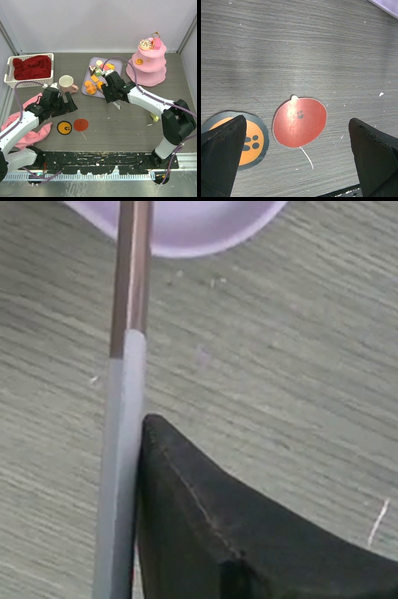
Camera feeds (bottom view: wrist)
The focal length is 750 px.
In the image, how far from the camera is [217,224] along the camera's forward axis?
217 mm

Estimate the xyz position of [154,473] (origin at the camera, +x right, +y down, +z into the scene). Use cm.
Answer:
(-0.7, 1.1, 11.7)

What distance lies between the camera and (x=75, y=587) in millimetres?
254

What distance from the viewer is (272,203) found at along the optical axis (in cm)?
21.2

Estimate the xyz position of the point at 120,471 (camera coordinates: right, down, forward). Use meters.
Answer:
(-0.014, 0.012, 0.132)

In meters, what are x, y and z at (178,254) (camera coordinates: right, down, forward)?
(-0.006, -0.041, 0.211)

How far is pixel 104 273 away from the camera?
22.3 cm

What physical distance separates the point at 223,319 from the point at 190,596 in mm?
150

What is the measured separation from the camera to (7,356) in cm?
22.5

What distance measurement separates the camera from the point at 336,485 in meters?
0.260

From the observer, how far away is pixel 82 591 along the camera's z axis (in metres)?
0.255

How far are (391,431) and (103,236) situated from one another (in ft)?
0.365

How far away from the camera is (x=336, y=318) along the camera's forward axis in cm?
24.2

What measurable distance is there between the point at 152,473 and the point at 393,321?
0.147 metres

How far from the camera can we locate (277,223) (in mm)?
229
